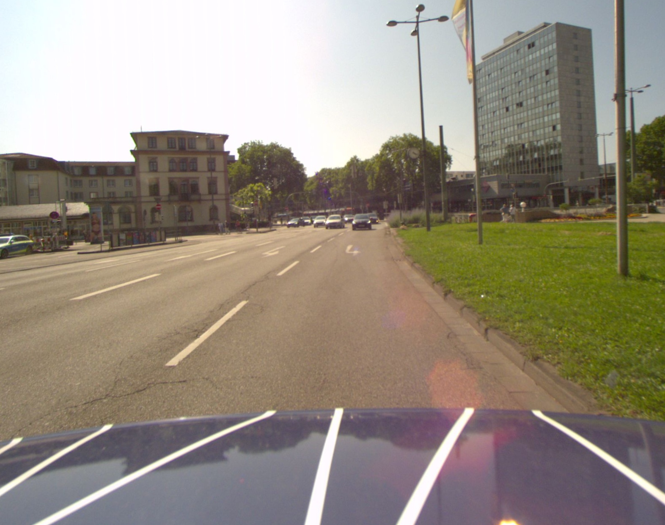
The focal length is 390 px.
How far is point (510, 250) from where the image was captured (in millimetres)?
11957

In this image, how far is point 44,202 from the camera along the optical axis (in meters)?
77.5

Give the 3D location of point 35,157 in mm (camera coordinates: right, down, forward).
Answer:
(-60177, -21536, 77223)

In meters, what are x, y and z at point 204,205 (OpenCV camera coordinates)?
(-20.75, -9.45, 62.25)

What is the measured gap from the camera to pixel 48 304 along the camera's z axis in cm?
843

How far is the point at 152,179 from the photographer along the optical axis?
59066 mm

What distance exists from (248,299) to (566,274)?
6522mm

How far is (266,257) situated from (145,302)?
7.78 m

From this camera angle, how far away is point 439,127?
31.0m

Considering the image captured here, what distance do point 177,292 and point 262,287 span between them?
1858mm

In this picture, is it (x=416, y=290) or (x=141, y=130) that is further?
(x=141, y=130)

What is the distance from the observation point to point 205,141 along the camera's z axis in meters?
61.6

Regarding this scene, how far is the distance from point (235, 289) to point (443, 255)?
645cm

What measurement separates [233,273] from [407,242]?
8.75 metres

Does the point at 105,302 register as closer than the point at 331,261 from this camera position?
Yes

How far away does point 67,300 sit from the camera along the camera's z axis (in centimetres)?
869

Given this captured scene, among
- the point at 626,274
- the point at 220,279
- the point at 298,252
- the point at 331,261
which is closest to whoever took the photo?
the point at 626,274

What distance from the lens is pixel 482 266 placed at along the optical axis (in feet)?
31.1

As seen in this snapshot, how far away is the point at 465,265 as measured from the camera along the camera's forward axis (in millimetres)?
9576

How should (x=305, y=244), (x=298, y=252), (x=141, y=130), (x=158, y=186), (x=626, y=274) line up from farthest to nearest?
(x=158, y=186), (x=141, y=130), (x=305, y=244), (x=298, y=252), (x=626, y=274)

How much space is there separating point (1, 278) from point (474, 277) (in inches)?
602

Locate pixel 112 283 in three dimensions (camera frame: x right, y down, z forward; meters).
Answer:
(-5.97, 0.53, 10.74)

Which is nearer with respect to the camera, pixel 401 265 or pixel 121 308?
pixel 121 308
